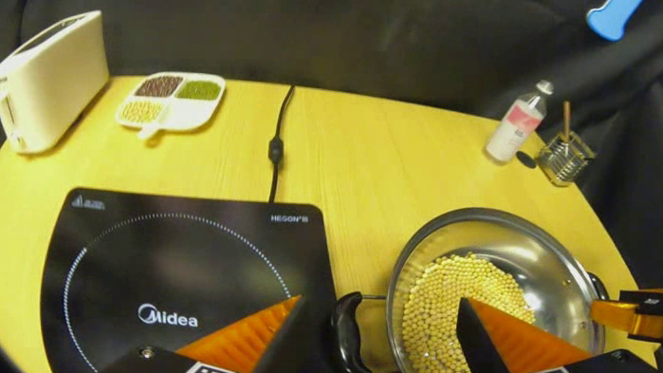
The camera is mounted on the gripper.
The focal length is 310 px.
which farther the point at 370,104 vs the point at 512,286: The point at 370,104.
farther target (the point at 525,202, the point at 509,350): The point at 525,202.
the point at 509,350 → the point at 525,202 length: 43.9 centimeters.
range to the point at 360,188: 37.8 centimeters.
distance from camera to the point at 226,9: 36.3 centimeters.
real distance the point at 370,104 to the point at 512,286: 40.3 centimeters.
